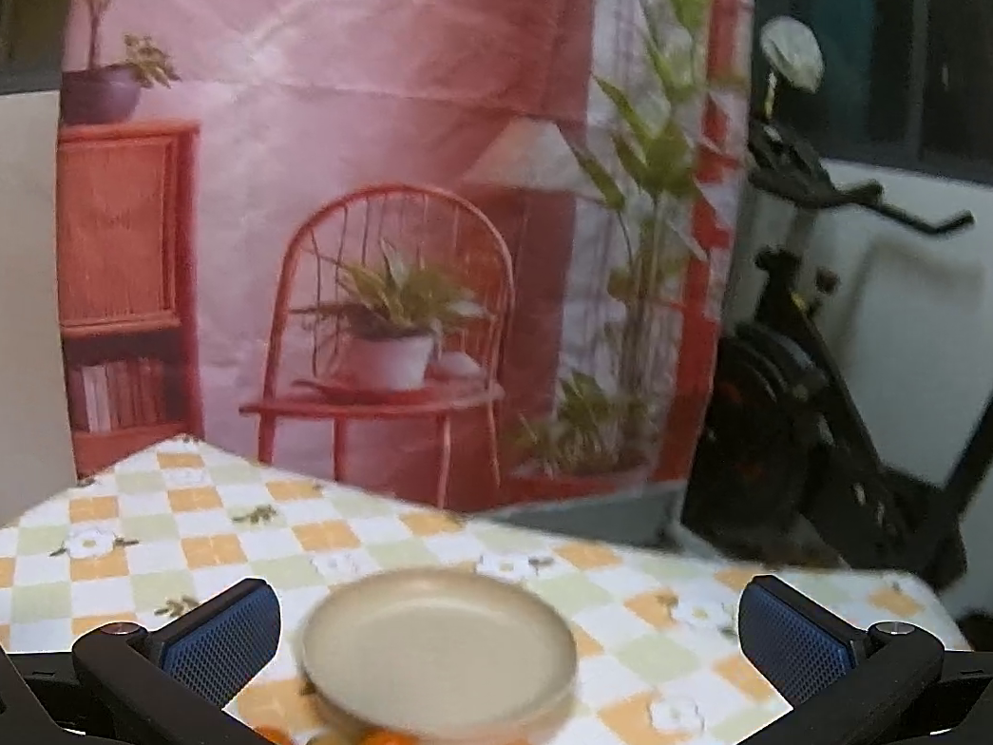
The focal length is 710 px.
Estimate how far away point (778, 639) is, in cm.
11.1
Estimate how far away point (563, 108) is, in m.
1.132
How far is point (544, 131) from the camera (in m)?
1.133
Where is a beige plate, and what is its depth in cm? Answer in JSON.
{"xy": [423, 651], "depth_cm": 50.0}
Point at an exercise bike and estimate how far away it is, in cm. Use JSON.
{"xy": [787, 458], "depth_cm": 143.5}
